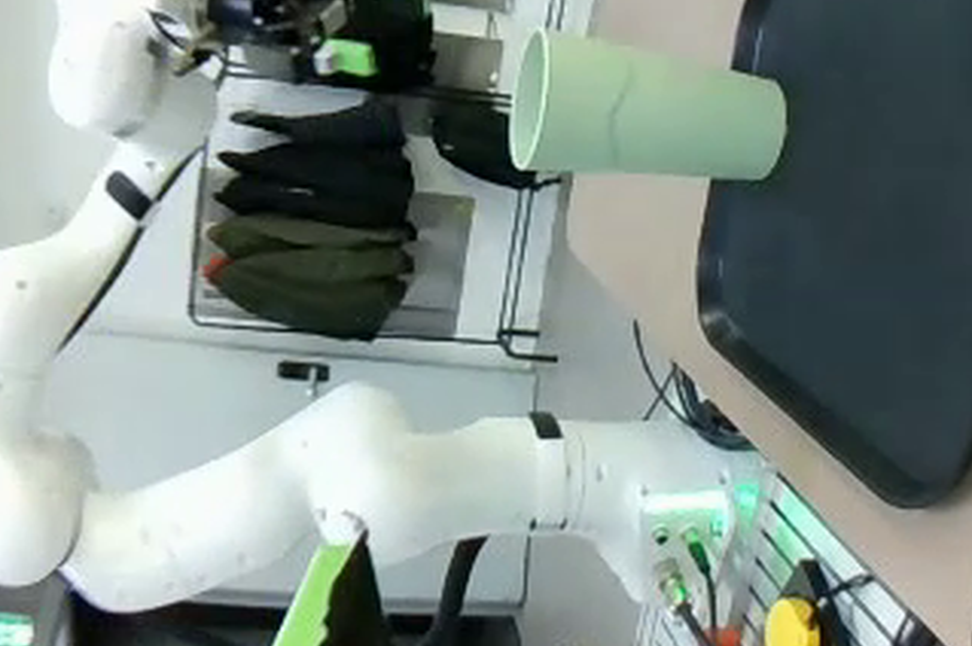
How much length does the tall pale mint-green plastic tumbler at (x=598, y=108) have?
17.3 cm
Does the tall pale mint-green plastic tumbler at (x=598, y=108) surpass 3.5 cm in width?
yes
